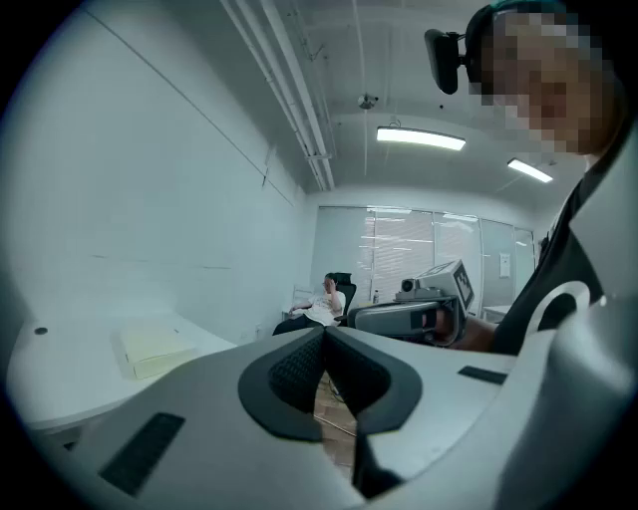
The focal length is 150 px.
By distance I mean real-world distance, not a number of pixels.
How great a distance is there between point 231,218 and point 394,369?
1.471 metres

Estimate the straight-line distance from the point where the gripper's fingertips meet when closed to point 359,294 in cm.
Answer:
252.4

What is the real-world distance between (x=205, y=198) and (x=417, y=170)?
3.398m

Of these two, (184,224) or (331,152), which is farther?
(331,152)

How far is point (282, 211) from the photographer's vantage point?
2.085m

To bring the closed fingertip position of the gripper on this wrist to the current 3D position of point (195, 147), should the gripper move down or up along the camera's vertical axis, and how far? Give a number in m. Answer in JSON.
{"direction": "up", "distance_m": 0.796}

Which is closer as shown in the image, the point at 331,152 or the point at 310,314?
the point at 310,314

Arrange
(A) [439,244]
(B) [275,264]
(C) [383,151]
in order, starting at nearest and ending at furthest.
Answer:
(B) [275,264] < (A) [439,244] < (C) [383,151]

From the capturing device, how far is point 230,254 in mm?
1235

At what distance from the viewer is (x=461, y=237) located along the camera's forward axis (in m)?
2.182

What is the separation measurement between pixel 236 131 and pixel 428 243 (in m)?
3.096

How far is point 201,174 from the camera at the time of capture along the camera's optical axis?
852 mm

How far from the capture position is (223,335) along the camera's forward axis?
113.4cm

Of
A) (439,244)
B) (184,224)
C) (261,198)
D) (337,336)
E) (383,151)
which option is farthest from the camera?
(383,151)

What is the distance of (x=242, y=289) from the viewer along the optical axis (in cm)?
140.1

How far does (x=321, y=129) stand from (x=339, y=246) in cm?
181.4

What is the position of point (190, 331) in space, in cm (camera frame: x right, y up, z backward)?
(-67.1, -40.5, -57.9)

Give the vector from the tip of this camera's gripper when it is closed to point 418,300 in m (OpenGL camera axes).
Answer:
(0.119, -0.009, -0.063)

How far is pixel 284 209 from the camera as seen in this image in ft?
6.998

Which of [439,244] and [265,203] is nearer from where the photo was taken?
[265,203]

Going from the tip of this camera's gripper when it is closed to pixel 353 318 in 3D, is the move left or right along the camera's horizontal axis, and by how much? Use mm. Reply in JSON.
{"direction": "right", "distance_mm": 24}

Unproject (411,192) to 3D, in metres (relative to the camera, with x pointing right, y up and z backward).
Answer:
(1.676, 1.127, -2.456)

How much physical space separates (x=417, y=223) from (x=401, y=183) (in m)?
0.824

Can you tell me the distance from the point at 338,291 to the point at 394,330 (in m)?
1.957

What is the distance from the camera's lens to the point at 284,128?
6.048ft

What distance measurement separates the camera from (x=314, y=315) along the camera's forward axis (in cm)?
166.7

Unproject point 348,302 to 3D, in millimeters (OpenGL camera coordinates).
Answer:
(353, -645, -1887)
